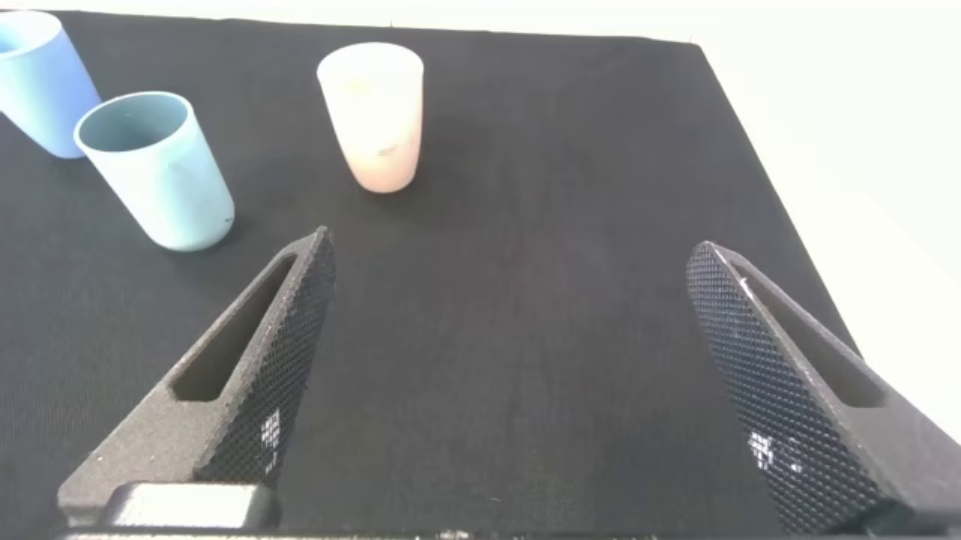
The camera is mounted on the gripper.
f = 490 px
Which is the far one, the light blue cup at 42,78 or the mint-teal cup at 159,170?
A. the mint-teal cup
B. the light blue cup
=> B. the light blue cup
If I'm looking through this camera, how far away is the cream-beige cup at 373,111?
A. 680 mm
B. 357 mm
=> B. 357 mm
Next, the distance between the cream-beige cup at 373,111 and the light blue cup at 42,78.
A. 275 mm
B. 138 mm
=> A. 275 mm
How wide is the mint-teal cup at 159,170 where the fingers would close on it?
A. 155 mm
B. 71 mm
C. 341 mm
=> B. 71 mm
